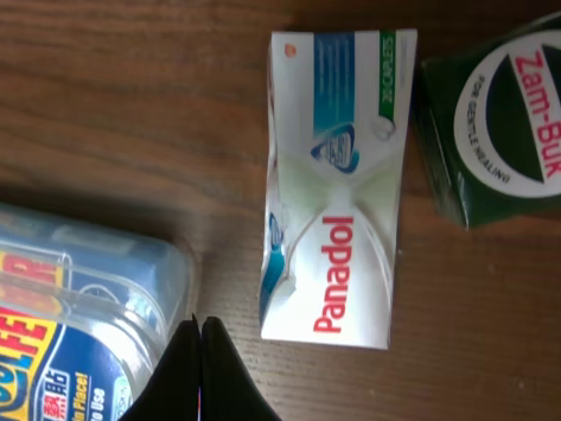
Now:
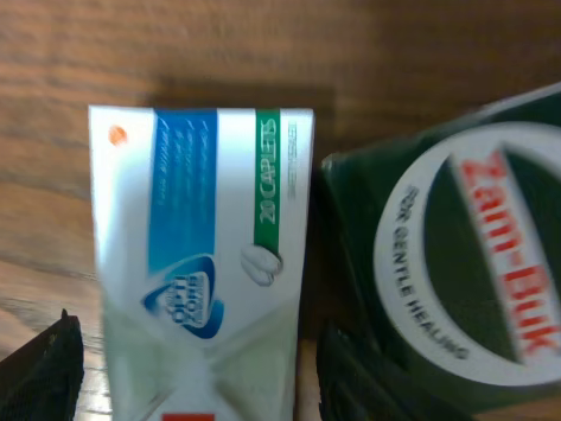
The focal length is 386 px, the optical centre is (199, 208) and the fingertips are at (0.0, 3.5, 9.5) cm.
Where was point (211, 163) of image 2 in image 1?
[351, 66]
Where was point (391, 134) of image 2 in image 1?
[466, 43]
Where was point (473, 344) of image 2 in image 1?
[514, 171]
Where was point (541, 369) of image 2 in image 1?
[555, 186]
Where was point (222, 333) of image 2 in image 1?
[358, 170]
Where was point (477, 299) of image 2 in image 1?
[518, 144]
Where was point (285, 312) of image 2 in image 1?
[396, 157]
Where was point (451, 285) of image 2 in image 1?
[502, 136]
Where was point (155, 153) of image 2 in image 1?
[315, 61]
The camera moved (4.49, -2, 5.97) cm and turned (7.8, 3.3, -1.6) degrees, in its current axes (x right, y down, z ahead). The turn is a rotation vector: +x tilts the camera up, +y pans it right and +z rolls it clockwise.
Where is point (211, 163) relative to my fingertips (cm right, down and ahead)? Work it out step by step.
Same point in image 1: (351, 66)
Lens distortion: small
With the camera's turn undone = (351, 66) rotated by (-7.8, -3.3, 1.6) degrees = (324, 129)
Parallax in x = 324 - 211 = 113 px
Pixels from centre = 324 - 199 = 125 px
Depth = (focal length * move right - pixels from centre * move ahead) / parallax = (386 * 4.49 - 125 * 5.97) / 113 = (1733.14 - 746.25) / 113 = 986.89 / 113 = 8.7 cm
Right of the camera = (x - centre x) * depth / focal length = (211 - 199) * 8.7 / 386 = 0.3 cm
Down from the camera = (y - centre y) * depth / focal length = (163 - 208) * 8.7 / 386 = -1.0 cm
Offset = (right, down, depth) - fingertips = (0.3, -1.0, 8.7) - (0.0, 3.5, 9.5) = (0.3, -4.5, -0.8) cm
Between the fingers? no
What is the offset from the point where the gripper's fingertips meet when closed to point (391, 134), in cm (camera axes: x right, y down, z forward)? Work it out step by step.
Same point in image 1: (466, 43)
Lens distortion: small, but the parallax is too slight for a reliable depth
Estimated depth ≈ 10.8 cm
Right of the camera = (x - centre x) * depth / focal length = (391 - 199) * 10.8 / 386 = 5.4 cm
Down from the camera = (y - centre y) * depth / focal length = (134 - 208) * 10.8 / 386 = -2.1 cm
Offset = (right, down, depth) - fingertips = (5.4, -2.1, 10.8) - (0.0, 3.5, 9.5) = (5.4, -5.6, 1.3) cm
Between the fingers? no
